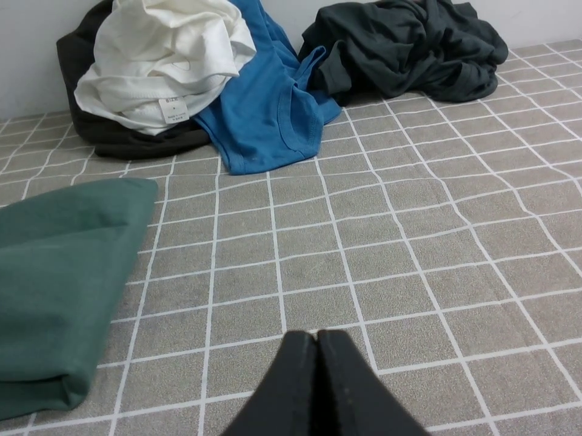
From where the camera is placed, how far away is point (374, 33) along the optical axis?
0.603 m

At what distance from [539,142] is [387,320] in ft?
0.885

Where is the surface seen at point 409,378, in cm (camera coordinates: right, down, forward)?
(6.4, 8.7, 29.6)

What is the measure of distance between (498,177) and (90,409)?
13.86 inches

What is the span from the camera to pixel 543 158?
0.474 metres

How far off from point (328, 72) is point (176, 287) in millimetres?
310

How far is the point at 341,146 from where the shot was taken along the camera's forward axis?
0.547m

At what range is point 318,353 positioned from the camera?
101mm

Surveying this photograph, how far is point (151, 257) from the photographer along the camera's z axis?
1.403 feet

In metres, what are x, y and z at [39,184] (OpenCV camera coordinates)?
(-0.255, -0.034, 0.565)

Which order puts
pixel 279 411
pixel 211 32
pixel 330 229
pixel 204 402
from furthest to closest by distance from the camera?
pixel 211 32 → pixel 330 229 → pixel 204 402 → pixel 279 411

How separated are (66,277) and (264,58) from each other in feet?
1.145

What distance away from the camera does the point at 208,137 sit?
1.935 feet

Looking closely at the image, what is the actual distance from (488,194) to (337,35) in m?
0.268

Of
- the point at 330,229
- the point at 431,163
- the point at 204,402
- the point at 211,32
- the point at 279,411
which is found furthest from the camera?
the point at 211,32

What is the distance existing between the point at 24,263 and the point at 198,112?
0.288 m

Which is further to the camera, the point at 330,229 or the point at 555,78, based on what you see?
the point at 555,78

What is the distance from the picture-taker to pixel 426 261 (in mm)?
379

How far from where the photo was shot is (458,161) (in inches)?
19.28

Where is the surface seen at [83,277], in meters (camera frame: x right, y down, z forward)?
(-0.133, 0.038, 0.357)

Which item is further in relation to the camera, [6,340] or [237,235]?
[237,235]

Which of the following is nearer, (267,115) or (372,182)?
(372,182)

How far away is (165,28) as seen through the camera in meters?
0.569
